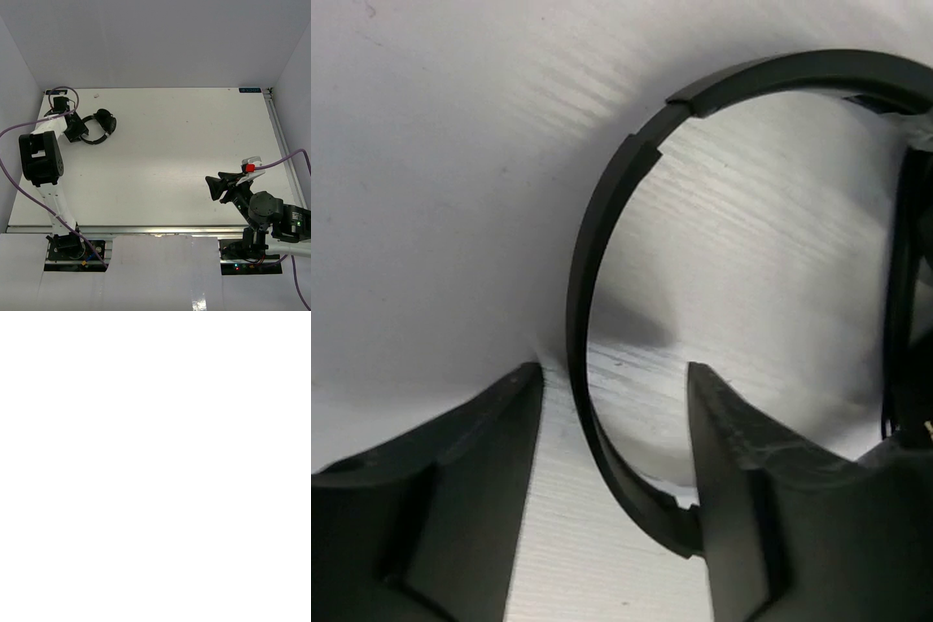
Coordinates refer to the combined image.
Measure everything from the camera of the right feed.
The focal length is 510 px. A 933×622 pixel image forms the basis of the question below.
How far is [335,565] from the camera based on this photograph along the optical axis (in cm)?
5.4

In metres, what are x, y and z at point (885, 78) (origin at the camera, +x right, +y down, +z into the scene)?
(0.060, -0.053, 0.115)

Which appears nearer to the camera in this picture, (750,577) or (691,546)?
(750,577)

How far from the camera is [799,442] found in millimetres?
86

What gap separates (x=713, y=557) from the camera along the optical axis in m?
0.100

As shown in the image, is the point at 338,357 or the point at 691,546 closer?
the point at 338,357

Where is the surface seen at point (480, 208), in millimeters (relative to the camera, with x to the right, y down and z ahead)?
(-36, -26, 128)

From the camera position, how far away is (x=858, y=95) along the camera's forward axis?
0.439ft

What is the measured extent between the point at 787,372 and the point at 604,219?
92mm

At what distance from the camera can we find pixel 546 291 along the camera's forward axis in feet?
0.465

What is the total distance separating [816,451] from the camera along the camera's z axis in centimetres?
8.2

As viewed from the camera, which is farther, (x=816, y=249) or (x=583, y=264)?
(x=816, y=249)

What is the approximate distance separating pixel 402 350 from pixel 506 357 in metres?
0.028

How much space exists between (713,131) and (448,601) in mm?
120

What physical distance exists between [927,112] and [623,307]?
0.091 meters

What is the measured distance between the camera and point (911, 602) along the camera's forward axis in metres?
0.035

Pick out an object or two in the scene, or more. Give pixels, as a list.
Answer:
- thin cord [900, 325]

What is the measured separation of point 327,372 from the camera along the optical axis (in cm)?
13.6
